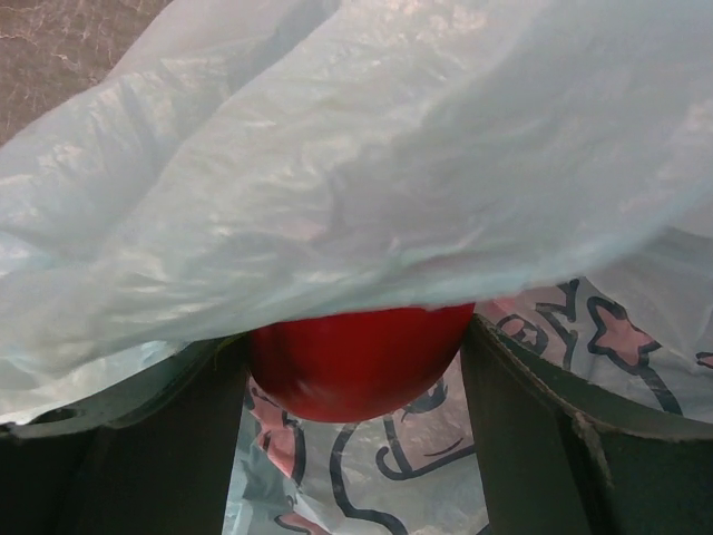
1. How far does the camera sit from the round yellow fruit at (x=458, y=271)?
No round yellow fruit in this image
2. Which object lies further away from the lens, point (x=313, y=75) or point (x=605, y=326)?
Point (x=605, y=326)
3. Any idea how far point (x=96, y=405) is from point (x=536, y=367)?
3.2 inches
